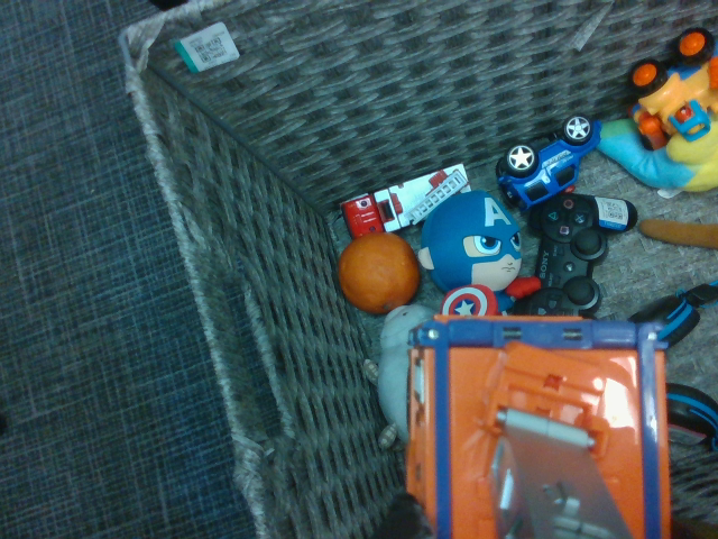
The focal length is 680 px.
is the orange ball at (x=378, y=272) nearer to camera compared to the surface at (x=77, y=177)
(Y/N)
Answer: Y
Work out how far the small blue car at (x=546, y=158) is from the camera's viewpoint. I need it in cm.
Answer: ~35.3cm
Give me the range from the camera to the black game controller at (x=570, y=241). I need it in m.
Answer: ~0.353m
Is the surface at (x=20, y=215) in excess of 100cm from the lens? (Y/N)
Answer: N
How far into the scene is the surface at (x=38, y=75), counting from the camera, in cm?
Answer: ~49.9cm
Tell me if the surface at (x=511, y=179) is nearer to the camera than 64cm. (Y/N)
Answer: Y
